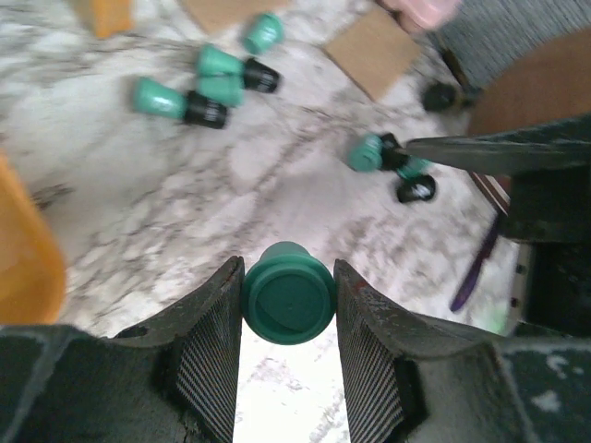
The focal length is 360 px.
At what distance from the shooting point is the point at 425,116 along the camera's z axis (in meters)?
0.517

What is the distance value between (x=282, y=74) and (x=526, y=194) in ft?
1.036

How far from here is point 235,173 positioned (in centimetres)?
37.2

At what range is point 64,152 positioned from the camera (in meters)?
0.312

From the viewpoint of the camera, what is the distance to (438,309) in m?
0.428

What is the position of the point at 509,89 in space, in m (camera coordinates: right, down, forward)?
(0.252, -0.157, 0.422)

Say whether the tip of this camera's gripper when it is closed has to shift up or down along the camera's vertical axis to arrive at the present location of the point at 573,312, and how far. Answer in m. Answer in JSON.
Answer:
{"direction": "down", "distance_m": 0.028}

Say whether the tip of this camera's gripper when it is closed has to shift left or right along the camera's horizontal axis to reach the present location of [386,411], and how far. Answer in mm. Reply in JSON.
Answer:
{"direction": "right", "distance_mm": 22}

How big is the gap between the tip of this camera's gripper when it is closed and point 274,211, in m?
0.230

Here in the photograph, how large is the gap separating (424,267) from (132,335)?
41.1 centimetres

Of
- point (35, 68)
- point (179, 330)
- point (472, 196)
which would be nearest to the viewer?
point (179, 330)

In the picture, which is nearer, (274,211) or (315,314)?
(315,314)

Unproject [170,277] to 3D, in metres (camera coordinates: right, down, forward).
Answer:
(-0.110, 0.048, 0.318)

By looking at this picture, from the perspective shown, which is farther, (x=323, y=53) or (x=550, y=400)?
(x=323, y=53)

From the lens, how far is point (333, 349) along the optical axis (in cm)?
36.0

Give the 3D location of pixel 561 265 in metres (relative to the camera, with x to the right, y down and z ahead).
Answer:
(0.146, 0.023, 0.196)

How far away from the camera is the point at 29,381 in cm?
3.4

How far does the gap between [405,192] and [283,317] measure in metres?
0.342

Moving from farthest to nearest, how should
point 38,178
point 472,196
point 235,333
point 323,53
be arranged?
point 472,196 → point 323,53 → point 38,178 → point 235,333

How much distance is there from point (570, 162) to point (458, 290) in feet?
0.981

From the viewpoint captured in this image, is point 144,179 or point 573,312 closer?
point 573,312

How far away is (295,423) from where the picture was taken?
324 mm

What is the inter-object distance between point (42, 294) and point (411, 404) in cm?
30.3

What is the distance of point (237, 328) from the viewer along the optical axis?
0.118 metres

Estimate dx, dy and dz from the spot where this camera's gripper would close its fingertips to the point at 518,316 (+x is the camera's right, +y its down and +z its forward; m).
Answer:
(0.133, 0.035, 0.054)

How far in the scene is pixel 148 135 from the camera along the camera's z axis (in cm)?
34.7

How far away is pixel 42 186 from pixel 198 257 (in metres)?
0.141
